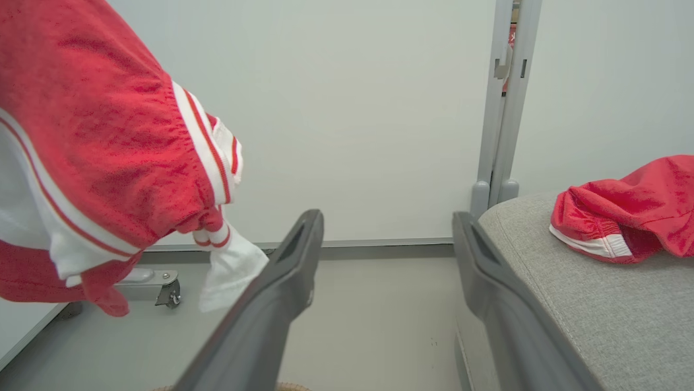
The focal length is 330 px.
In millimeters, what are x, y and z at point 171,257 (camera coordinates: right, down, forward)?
(-489, 175, 945)

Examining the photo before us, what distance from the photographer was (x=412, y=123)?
2.237ft

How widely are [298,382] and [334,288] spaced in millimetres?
236

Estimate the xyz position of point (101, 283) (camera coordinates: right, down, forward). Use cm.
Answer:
(-13.0, 4.7, 18.0)

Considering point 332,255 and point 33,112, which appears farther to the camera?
point 332,255

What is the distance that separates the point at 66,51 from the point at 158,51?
60.4 centimetres

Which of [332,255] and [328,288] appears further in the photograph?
[332,255]

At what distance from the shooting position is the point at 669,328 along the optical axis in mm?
232

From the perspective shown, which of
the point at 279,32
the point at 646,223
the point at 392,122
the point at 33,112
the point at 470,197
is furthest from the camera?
the point at 470,197

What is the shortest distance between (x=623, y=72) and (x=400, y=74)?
0.44 metres

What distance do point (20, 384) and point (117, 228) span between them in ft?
2.67

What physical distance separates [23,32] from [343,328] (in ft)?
2.18

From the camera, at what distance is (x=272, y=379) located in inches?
2.89

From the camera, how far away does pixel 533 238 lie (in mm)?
374

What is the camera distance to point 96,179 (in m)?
0.16

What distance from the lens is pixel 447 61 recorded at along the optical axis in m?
0.62

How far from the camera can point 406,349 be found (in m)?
0.63

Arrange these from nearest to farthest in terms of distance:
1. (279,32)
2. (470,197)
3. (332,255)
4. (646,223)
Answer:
(646,223)
(279,32)
(470,197)
(332,255)

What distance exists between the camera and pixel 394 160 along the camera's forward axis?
724mm

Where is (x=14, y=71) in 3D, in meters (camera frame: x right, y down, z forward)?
(-0.149, -0.056, 0.149)

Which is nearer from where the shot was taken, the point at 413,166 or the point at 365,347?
the point at 365,347

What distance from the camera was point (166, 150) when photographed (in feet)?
0.55

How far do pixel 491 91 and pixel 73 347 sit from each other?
1042 mm
